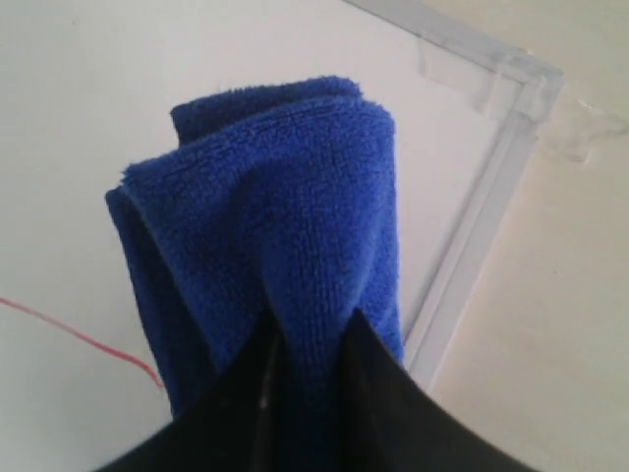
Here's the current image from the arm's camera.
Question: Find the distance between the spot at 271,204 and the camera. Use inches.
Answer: 4.1 in

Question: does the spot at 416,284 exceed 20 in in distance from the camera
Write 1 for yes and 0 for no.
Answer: 0

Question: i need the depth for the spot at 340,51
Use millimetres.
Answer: 215 mm

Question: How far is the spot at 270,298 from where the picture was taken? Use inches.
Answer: 4.1 in

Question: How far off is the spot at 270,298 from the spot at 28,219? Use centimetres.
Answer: 14.3 cm

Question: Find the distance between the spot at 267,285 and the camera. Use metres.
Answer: 0.103 m

